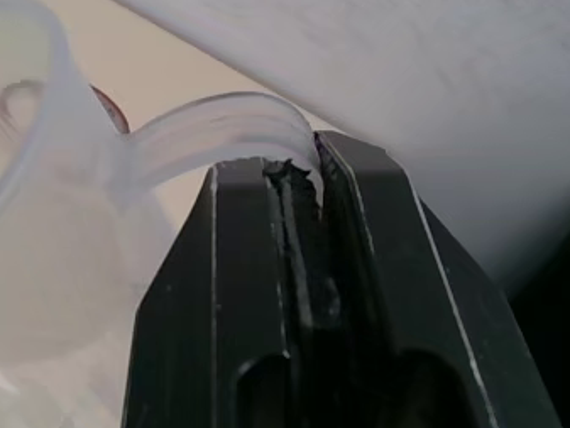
nearer the camera, the surface at [361, 220] or the surface at [555, 114]	The surface at [361, 220].
the surface at [354, 237] depth	0.068m.
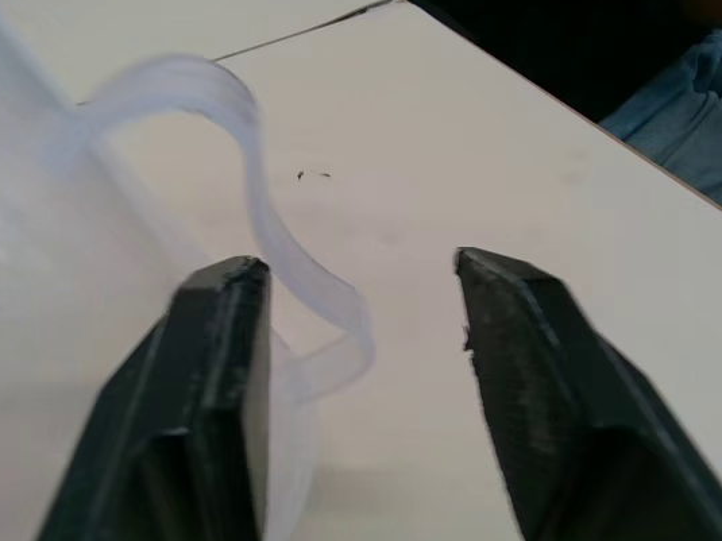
the surface at [231, 474] depth	0.060m.
